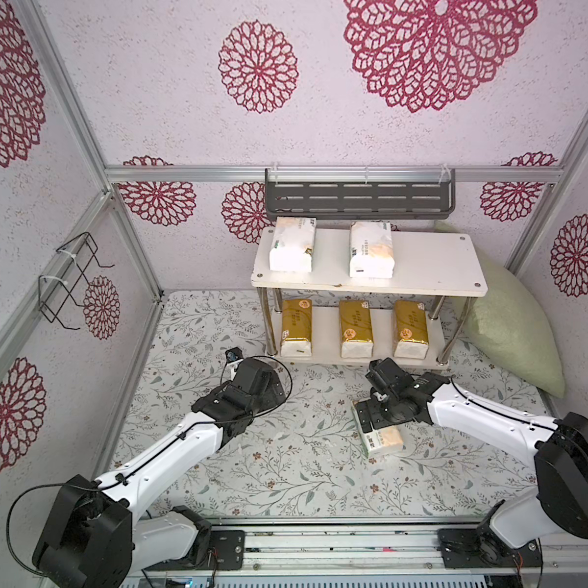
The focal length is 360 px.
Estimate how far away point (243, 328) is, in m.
1.139
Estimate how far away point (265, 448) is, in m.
0.898
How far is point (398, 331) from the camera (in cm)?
97.1
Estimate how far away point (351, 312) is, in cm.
100.2
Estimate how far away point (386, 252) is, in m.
0.746
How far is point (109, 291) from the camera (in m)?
1.014
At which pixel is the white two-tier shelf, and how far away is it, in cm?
(414, 316), 98.6 cm
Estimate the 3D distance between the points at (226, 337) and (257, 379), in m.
0.494
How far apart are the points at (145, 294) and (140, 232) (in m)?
0.226
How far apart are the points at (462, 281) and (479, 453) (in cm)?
43.2
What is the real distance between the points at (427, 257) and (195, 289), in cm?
79.5
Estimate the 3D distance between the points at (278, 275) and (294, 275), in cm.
3.5
